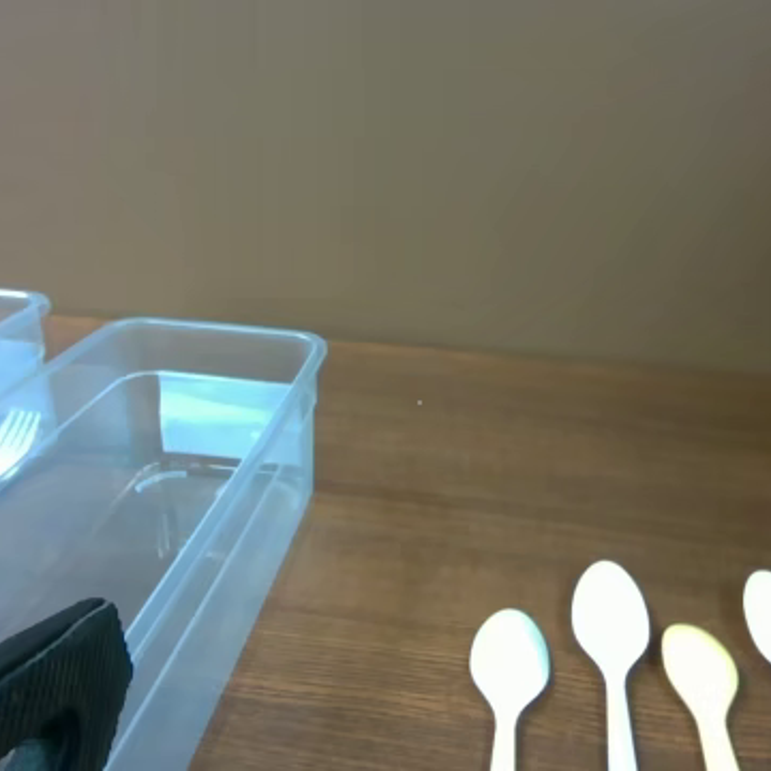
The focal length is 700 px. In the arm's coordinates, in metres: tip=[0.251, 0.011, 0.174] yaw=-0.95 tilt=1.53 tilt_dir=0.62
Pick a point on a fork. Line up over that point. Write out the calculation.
Fork: pixel (13, 437)
Where the gripper would land: below the picture
Offset right in the picture ≈ -0.216 m
Offset up in the picture ≈ 0.220 m
Picture right, in the arm's axes = (cos(yaw), sin(yaw)) = (cos(-0.95), sin(-0.95)) = (0.582, -0.813)
Picture up, in the arm's axes = (-sin(yaw), cos(yaw)) = (0.813, 0.582)
Move = offset right · picture right + offset up · picture up = -0.216 · (0.582, -0.813) + 0.220 · (0.813, 0.582) = (0.053, 0.304) m
Target = tip + move = (0.251, 0.011) + (0.053, 0.304) = (0.304, 0.315) m
Length of the move = √(0.053² + 0.304²) = 0.309 m
Lined up before the move (within 0.02 m)? 0.309 ≥ 0.02, so no
